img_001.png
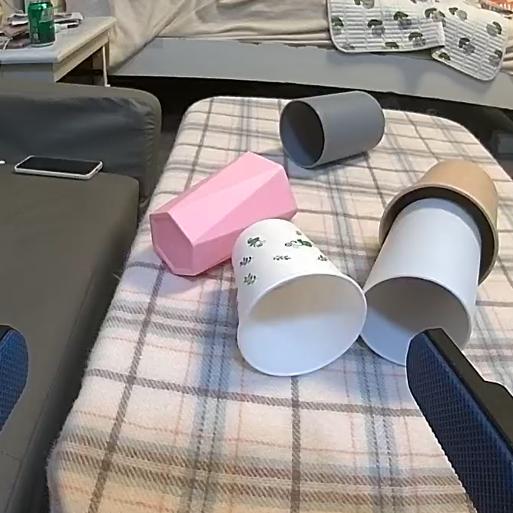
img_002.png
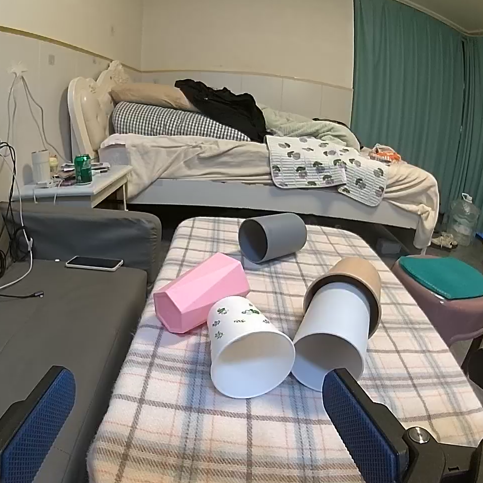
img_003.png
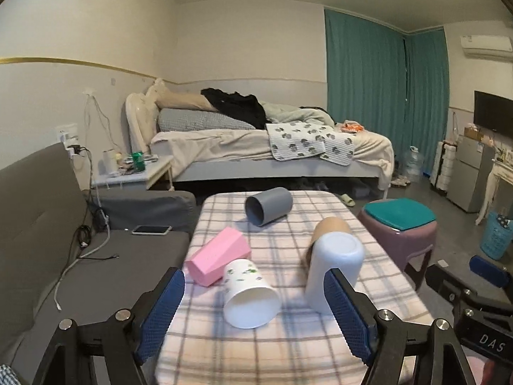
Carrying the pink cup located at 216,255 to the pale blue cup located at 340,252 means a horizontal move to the right in the frame.
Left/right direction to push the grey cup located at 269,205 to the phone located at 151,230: left.
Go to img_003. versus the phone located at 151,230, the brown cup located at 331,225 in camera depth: closer
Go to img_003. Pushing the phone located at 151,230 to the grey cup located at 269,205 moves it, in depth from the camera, closer
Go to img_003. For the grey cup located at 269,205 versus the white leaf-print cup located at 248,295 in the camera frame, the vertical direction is up.
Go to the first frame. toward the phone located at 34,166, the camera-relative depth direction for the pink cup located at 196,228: farther
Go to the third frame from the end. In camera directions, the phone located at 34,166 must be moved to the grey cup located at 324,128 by 46.0 centimetres right, 0.6 centimetres up and 43.3 centimetres back.
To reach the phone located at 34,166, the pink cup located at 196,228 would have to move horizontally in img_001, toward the left.
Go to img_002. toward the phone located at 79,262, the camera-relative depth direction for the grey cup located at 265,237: farther
